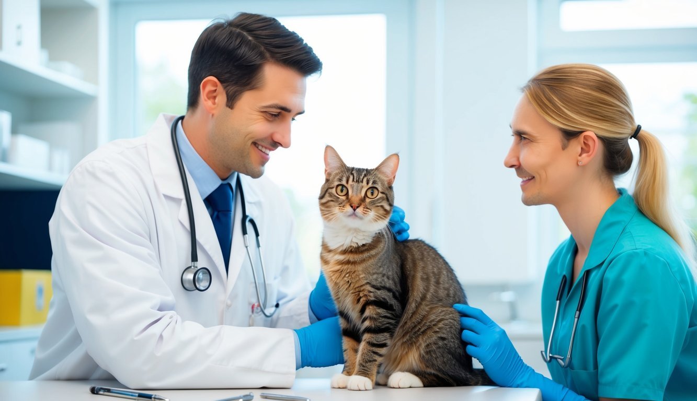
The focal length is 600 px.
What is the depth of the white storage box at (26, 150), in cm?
287.7
